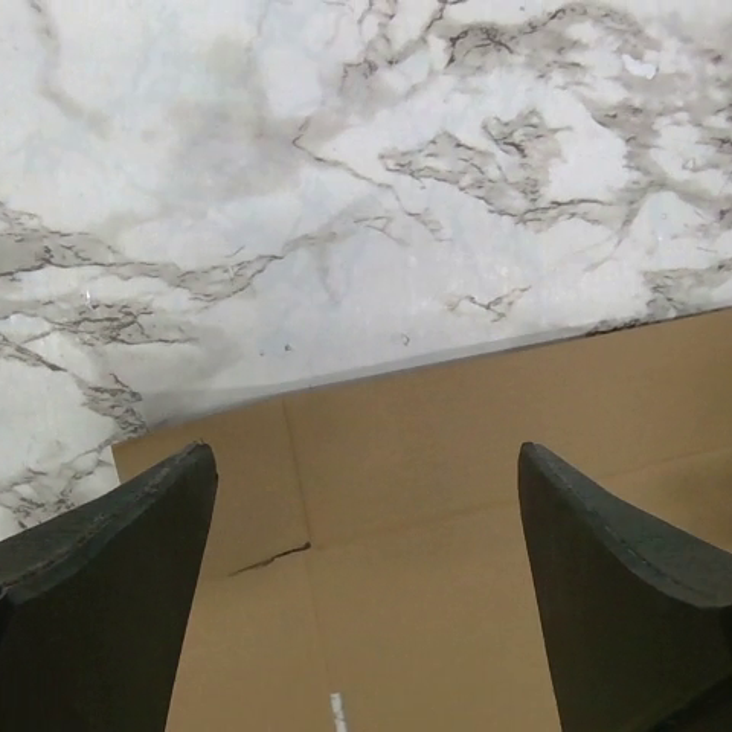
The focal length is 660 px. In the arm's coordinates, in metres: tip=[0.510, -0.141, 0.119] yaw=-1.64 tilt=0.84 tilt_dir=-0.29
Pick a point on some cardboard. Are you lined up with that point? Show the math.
Cardboard: at (365, 621)
Spot straight below the gripper: (310, 410)
Error right in the image ≈ 0.022 m
Error up in the image ≈ -0.084 m
Image right, in the arm's axes = (cos(yaw), sin(yaw)) = (cos(-1.64), sin(-1.64)) = (-0.069, -0.998)
Image up, in the arm's axes = (-sin(yaw), cos(yaw)) = (0.998, -0.069)
Move = error right × image right + error up × image up = 0.022 × (-0.069, -0.998) + (-0.084) × (0.998, -0.069) = (-0.085, -0.016) m
Goal = tip + move = (0.510, -0.141) + (-0.085, -0.016) = (0.425, -0.157) m
Length of the move = √((-0.085)² + (-0.016)²) = 0.086 m
Lined up (within 0.02 m)? 0.086 ≥ 0.02, so no
